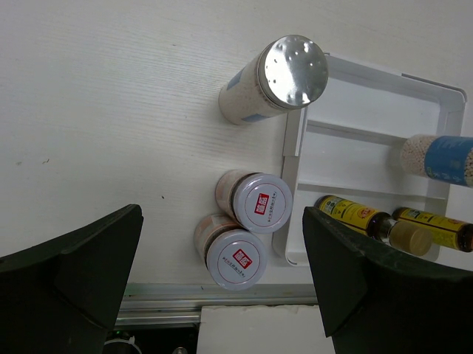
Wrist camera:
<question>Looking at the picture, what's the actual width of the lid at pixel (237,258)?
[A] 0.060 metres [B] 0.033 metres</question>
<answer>A</answer>
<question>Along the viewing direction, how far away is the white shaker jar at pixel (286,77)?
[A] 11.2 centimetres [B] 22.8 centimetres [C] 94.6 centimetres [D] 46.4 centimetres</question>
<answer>B</answer>
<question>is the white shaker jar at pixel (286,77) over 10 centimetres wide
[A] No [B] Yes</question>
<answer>A</answer>
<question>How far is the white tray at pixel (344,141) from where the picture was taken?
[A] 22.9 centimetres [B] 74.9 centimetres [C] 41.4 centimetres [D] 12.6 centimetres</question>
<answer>C</answer>
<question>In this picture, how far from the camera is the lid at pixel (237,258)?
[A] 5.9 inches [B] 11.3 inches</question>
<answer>B</answer>
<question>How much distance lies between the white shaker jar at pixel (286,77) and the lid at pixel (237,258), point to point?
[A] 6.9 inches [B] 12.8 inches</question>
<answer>A</answer>
